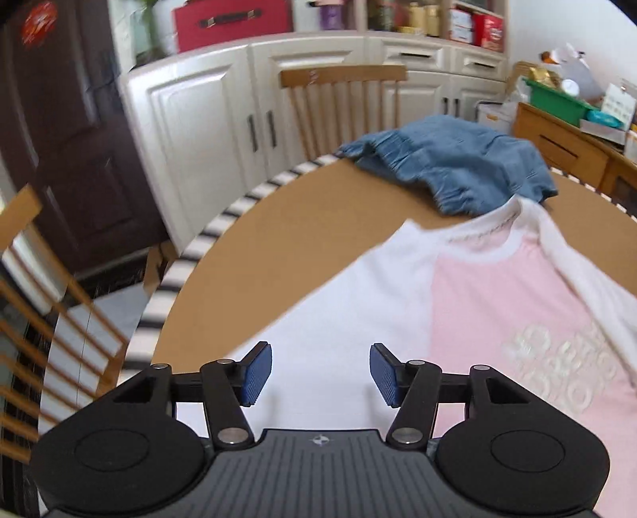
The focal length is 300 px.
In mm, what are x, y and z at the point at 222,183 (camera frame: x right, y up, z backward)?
(-362, 337, -1009)

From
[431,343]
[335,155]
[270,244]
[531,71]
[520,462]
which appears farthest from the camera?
[531,71]

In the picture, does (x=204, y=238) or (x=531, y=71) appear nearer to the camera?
(x=204, y=238)

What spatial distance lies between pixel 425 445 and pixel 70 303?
197.3 centimetres

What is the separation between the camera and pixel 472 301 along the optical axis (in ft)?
0.73

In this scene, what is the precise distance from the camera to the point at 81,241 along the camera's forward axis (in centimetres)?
127.1

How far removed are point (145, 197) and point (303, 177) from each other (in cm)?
127.8

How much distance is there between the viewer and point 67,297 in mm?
1335

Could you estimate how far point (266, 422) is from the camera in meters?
0.16

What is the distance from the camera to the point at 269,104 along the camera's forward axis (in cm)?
89.0

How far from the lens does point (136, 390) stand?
2.95 inches

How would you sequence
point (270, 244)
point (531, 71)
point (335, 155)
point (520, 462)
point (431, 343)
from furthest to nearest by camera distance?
1. point (531, 71)
2. point (335, 155)
3. point (270, 244)
4. point (431, 343)
5. point (520, 462)

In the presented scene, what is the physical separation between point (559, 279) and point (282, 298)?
10.71 inches

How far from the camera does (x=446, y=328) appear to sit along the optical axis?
204mm

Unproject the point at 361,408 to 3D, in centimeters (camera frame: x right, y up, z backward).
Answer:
(2.4, -7.9, -16.7)

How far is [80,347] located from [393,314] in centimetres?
154.8

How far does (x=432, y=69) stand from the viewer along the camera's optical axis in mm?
967

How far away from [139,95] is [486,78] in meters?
1.49

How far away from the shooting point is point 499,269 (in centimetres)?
24.7

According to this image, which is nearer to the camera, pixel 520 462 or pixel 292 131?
pixel 520 462

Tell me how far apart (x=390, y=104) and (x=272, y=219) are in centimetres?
88.2

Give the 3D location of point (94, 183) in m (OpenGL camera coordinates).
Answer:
(-1.161, 0.477, -1.146)
